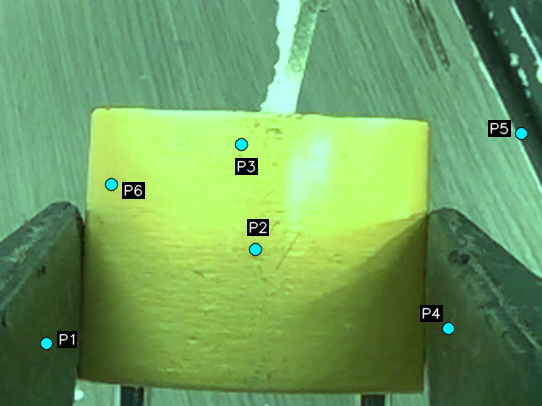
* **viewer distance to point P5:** 31.8 centimeters
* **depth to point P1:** 11.9 centimeters
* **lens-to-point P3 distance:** 13.7 centimeters
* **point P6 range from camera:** 13.8 centimeters
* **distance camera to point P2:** 13.7 centimeters
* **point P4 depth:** 11.9 centimeters
